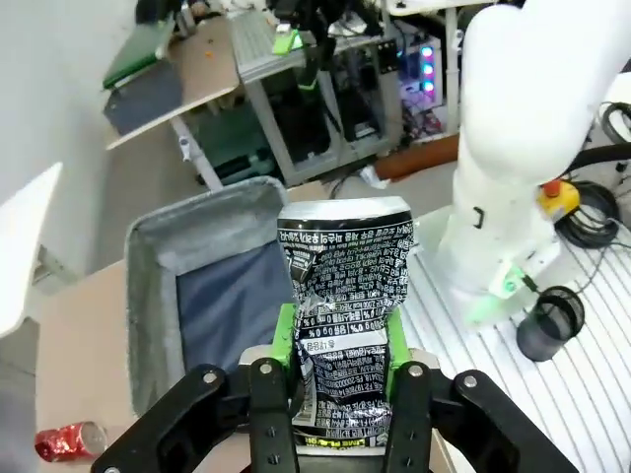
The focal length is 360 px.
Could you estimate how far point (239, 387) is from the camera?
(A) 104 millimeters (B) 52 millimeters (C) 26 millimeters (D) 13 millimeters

A

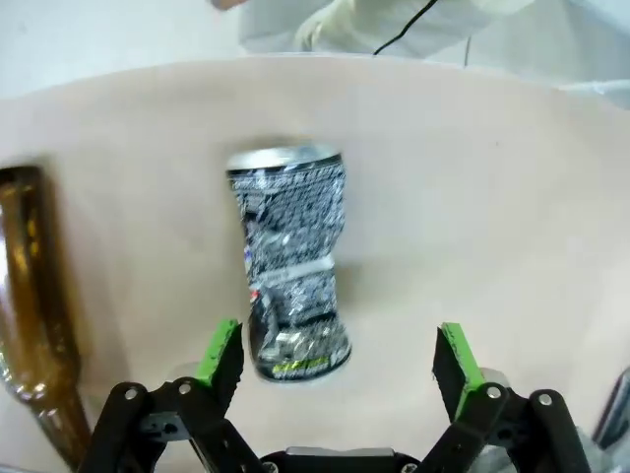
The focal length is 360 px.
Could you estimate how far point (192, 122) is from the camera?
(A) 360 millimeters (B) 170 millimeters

B

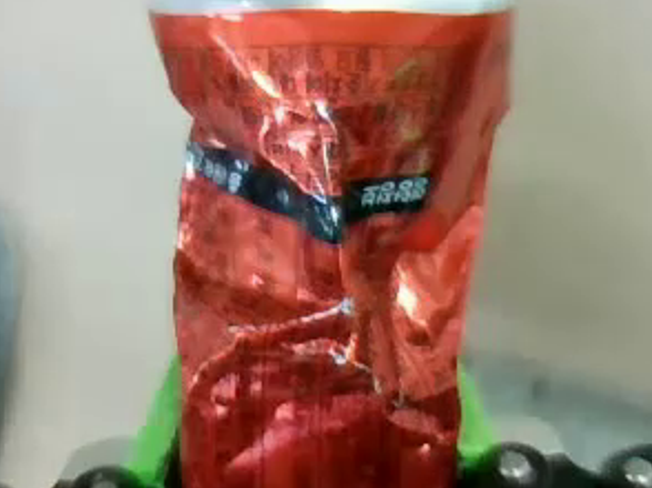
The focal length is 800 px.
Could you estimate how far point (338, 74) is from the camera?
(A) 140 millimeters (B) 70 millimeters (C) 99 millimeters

C

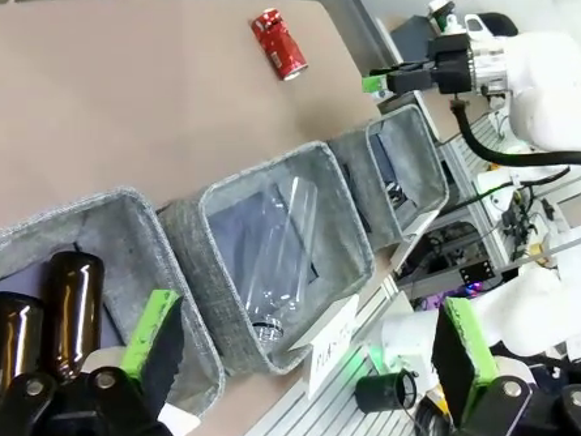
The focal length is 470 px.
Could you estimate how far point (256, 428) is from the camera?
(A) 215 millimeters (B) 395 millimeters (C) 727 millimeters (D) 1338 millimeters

C

